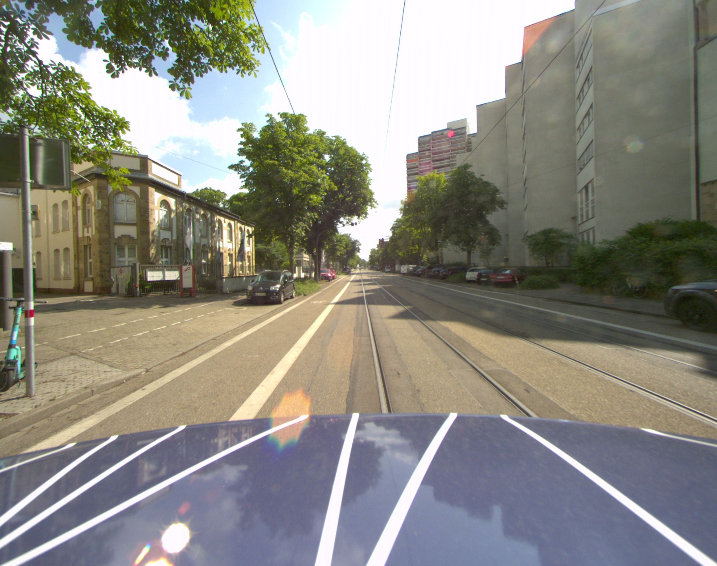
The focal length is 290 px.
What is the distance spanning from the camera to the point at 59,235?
71.7ft

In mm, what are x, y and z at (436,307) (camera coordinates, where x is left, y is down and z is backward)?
(-3138, 981, -11652)

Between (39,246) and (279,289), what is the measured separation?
25.2 metres

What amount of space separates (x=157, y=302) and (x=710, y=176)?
28237 mm

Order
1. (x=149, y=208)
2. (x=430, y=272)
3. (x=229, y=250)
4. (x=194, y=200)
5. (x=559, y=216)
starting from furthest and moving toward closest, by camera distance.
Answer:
(x=430, y=272)
(x=229, y=250)
(x=559, y=216)
(x=194, y=200)
(x=149, y=208)

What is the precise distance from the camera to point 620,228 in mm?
20691

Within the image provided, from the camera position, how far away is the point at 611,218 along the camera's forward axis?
20849 millimetres

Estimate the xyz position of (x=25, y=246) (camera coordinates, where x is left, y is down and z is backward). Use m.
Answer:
(30.30, -3.35, -25.97)

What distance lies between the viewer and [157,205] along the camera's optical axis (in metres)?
20.7

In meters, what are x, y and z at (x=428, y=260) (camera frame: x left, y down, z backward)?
(-18.69, -5.99, -76.46)

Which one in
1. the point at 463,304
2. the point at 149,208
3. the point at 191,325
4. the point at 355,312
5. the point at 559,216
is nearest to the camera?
the point at 191,325

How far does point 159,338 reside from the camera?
7639 millimetres

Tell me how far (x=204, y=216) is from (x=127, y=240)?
8939 millimetres

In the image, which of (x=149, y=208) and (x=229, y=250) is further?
(x=229, y=250)

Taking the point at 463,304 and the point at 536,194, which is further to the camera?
the point at 536,194

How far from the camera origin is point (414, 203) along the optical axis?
45.0 metres

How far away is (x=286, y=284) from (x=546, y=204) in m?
27.4

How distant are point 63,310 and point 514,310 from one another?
59.6ft

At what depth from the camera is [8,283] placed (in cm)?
709

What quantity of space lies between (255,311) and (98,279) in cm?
1399

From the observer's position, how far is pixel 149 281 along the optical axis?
55.1 ft

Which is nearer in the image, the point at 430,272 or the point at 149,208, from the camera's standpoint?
the point at 149,208

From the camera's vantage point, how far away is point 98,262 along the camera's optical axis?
18576 millimetres
